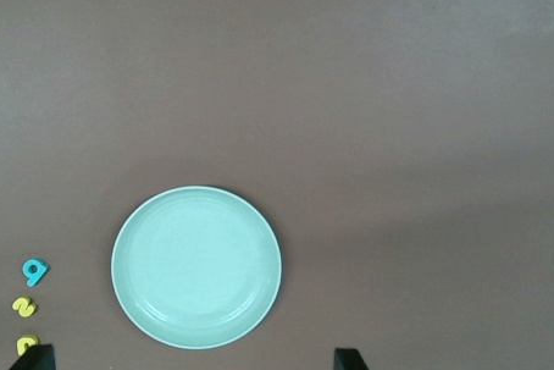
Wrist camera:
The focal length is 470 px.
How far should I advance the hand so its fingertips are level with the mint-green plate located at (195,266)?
402 millimetres ahead.
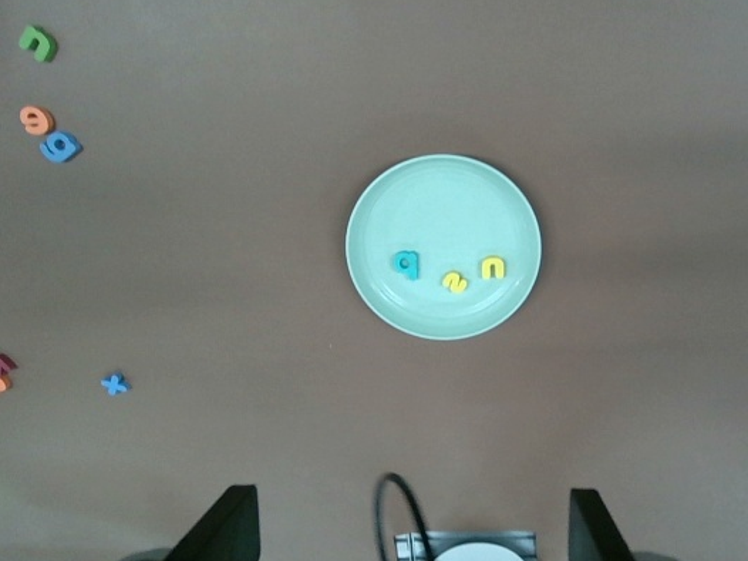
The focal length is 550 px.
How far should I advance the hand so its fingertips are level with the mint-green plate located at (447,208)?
408 millimetres ahead.
